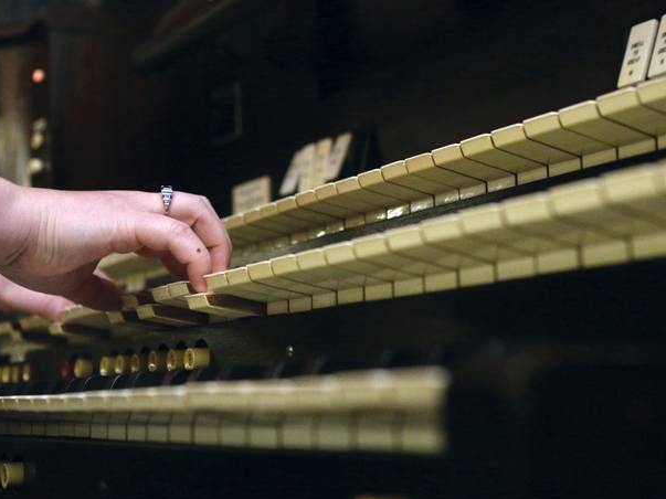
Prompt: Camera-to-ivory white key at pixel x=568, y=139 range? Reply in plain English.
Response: 79.2 cm, roughly.

